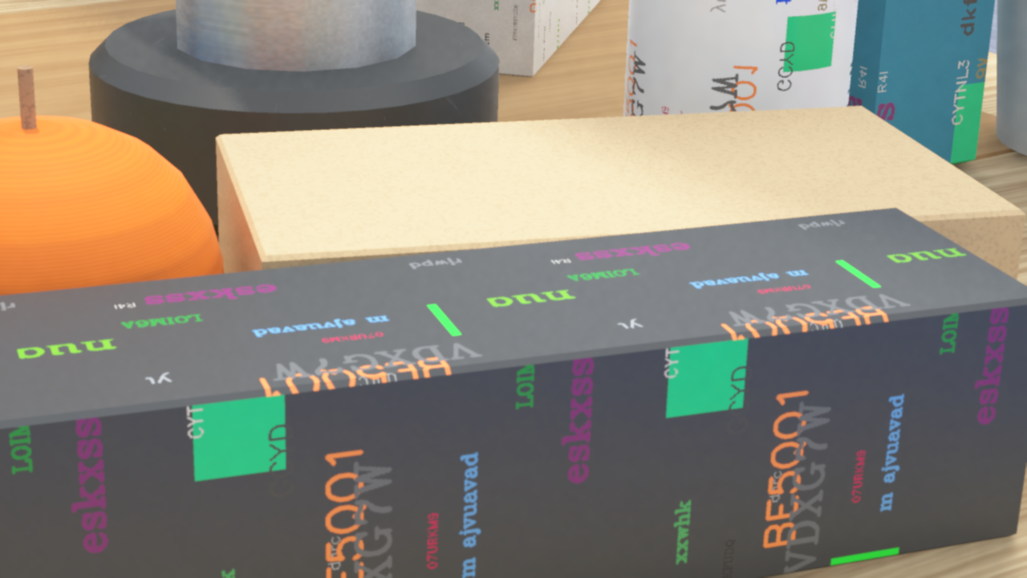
range to the spot at pixel <108, 573>: 25.2 cm.
the spot at pixel <566, 570> camera range: 27.8 cm.
the spot at pixel <675, 421> z distance from camera: 27.5 cm.
